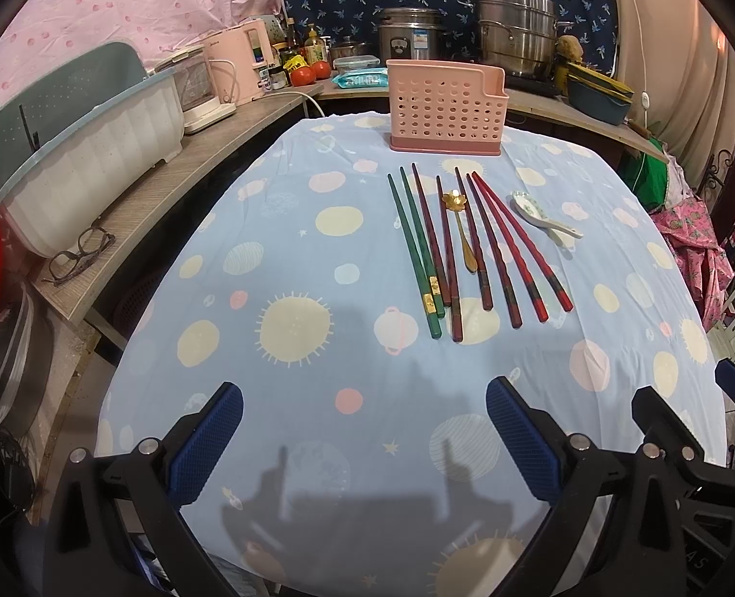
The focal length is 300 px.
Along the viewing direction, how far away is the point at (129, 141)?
about 0.315 metres

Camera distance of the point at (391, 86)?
about 0.352 metres

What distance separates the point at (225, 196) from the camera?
about 0.385 metres

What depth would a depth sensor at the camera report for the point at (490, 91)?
about 0.376 metres

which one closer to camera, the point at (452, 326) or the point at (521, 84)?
the point at (452, 326)

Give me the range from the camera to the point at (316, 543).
about 0.141 metres

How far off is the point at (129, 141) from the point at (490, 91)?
about 0.604 metres

